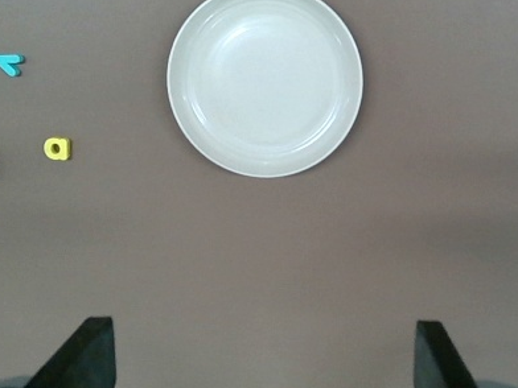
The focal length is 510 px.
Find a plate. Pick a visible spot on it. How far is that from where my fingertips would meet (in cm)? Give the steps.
Where the fingertips would meet: at (269, 331), depth ≈ 16.4 cm
Plate: at (263, 64), depth ≈ 53.5 cm
Forward = object depth − fingertip depth = 53.5 − 16.4 = 37.1 cm
Right of the fingertips ≈ -3.1 cm
Down from the fingertips ≈ -14.5 cm
Straight-line distance = √(forward² + right² + down²) = √(37.1² + (-3.1)² + (-14.5)²) = 40.0 cm
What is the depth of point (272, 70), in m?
0.537
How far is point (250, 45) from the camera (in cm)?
53.1
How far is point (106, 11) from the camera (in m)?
0.529
